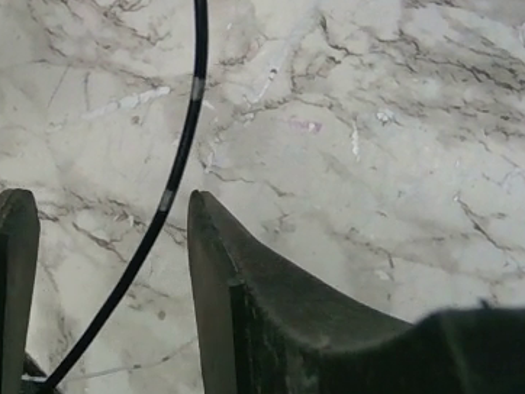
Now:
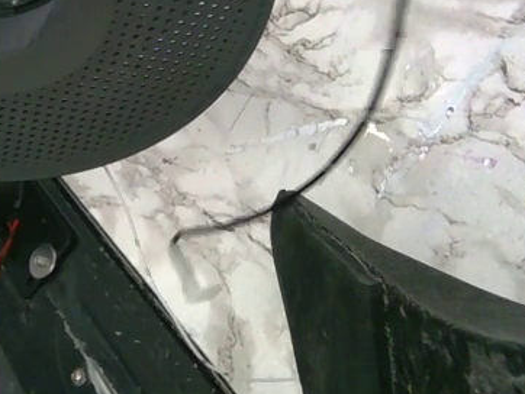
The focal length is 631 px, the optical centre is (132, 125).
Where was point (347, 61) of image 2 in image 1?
[167, 23]
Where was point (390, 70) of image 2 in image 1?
[209, 31]
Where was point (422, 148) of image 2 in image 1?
[247, 115]
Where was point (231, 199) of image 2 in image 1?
[53, 184]
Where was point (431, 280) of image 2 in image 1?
on the gripper
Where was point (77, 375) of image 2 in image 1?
out of view
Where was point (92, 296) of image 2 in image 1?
out of view
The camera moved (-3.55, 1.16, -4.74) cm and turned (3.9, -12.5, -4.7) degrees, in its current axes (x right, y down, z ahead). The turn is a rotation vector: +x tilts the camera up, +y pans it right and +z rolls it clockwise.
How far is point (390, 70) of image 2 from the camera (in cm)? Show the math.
Same point in image 1: (209, 31)
Lens distortion: small
Without the rotation = (209, 31) rotated by (-3.9, 12.5, 4.7) degrees = (360, 84)
Parallax in x = 360 − 390 = -30 px
Pixels from centre = 360 − 132 = 228 px
Depth = (focal length × move right − pixels from centre × move ahead) / parallax = (631 × (-3.55) − 228 × (-4.74)) / (-30) = (-2240.05 − (-1080.72)) / (-30) = -1159.33 / (-30) = 38.6 cm
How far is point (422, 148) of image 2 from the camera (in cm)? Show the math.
Same point in image 1: (247, 115)
Lens distortion: small
Without the rotation = (247, 115) rotated by (-3.9, 12.5, 4.7) degrees = (397, 175)
Parallax in y = 175 − 148 = 27 px
Pixels from centre = 175 − 125 = 50 px
Depth = (focal length × move down − pixels from centre × move ahead) / parallax = (631 × 1.16 − 50 × (-4.74)) / 27 = (731.96 − (-237)) / 27 = 968.96 / 27 = 35.9 cm
